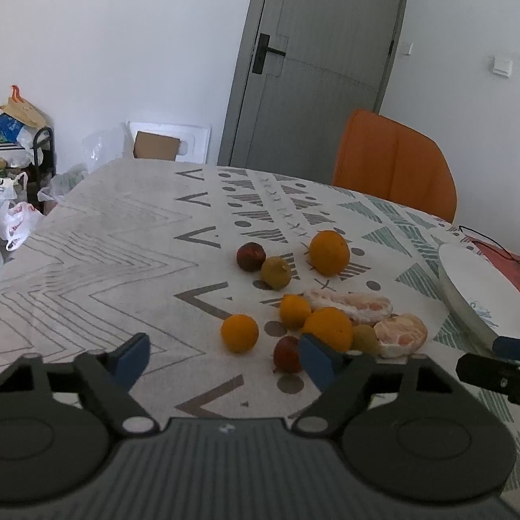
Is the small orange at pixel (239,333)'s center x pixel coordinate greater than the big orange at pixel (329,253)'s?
No
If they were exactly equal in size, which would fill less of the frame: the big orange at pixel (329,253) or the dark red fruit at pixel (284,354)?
The big orange
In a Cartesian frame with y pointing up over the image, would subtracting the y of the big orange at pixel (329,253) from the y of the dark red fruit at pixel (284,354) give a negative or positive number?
Negative
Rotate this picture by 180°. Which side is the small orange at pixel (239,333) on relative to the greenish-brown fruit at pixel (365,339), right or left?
Right
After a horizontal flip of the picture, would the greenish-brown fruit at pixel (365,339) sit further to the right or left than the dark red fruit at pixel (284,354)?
Left
